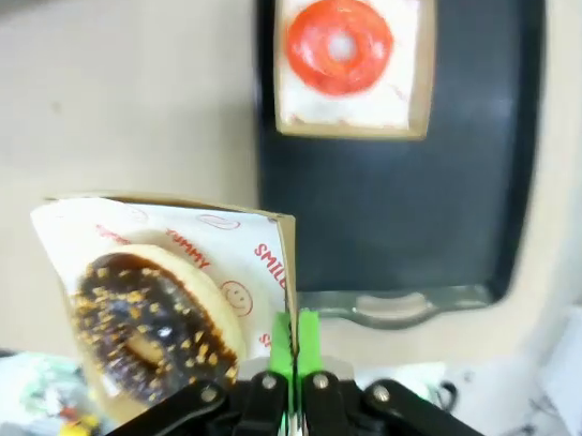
3D distance between the dark chocolate donut at 149,324 and the cardboard box at 266,232	6 cm
viewer distance to the dark chocolate donut at 149,324	15 cm
distant one of the red donut at 340,41, the cardboard box at 266,232	the red donut
point 248,232 depth (from camera)	15 cm
distance from camera to point 21,30	32 cm
point 123,404/point 28,232 farther from lens	point 28,232
the red donut at 340,41 / point 21,30 distance	34 cm
